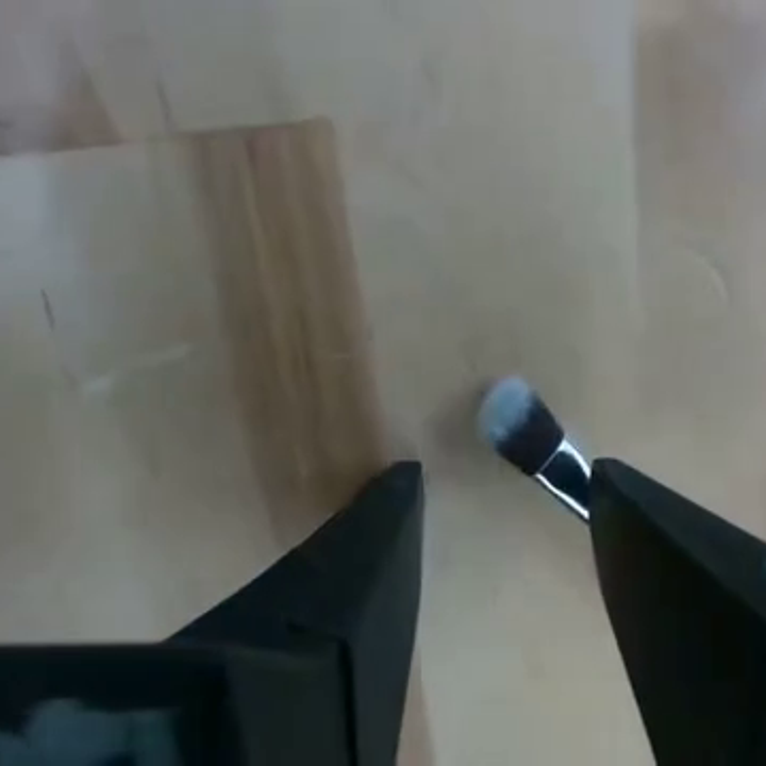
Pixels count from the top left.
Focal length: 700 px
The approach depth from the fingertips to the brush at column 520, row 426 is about 0.006 m.
